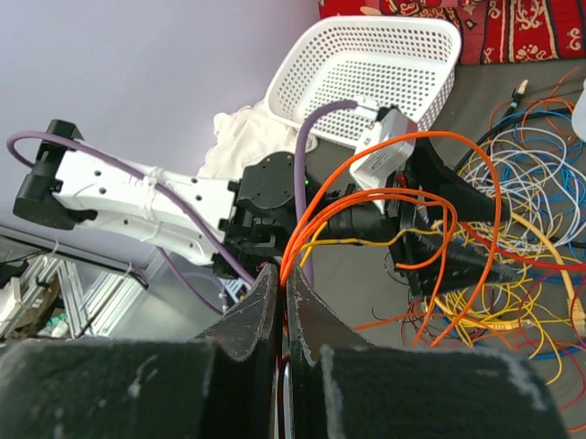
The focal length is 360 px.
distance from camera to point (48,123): 627 mm
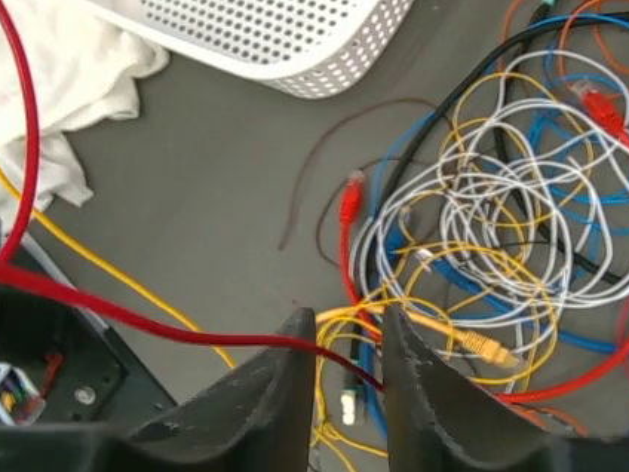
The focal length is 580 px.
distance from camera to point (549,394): 346 mm
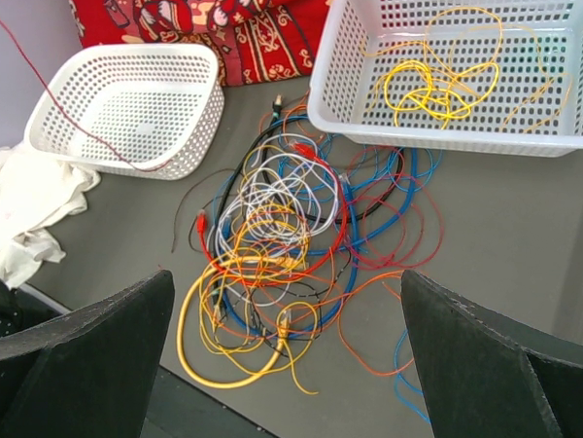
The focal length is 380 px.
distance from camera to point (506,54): 528 mm
